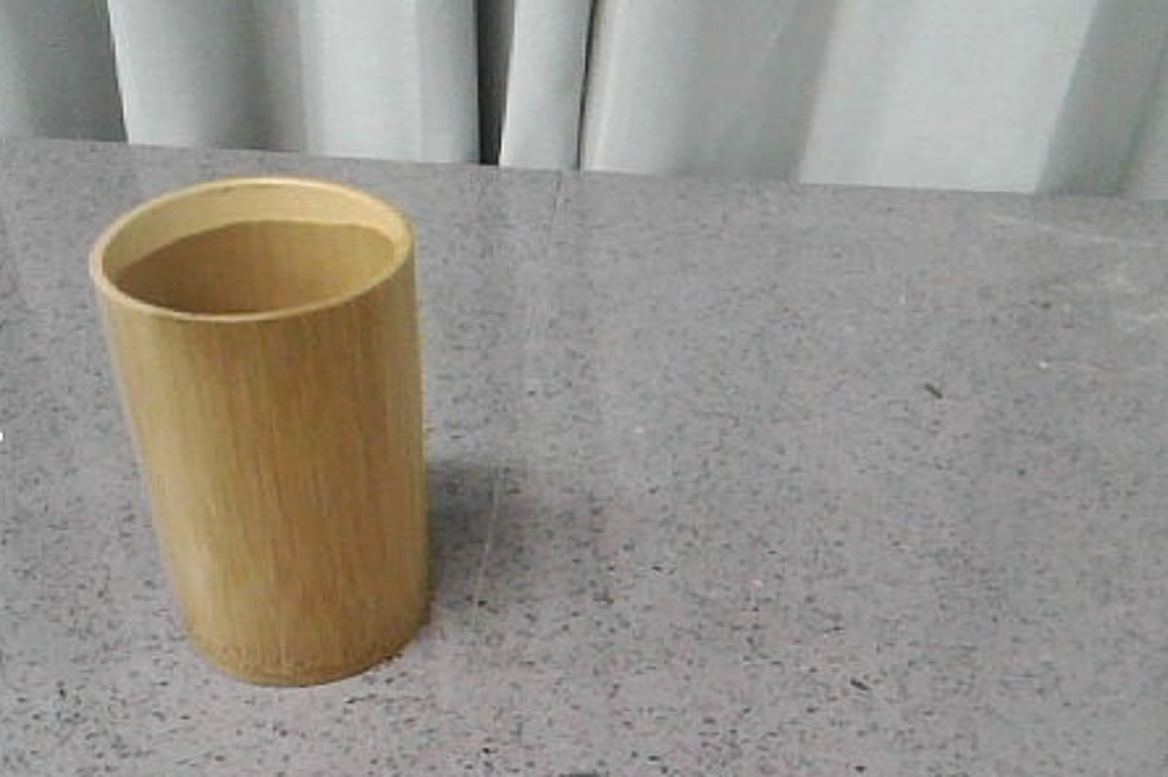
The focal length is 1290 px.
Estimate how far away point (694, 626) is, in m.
0.415
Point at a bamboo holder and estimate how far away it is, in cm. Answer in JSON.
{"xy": [255, 421], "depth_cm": 32.5}
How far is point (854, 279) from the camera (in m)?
0.593
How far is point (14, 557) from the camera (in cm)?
43.4
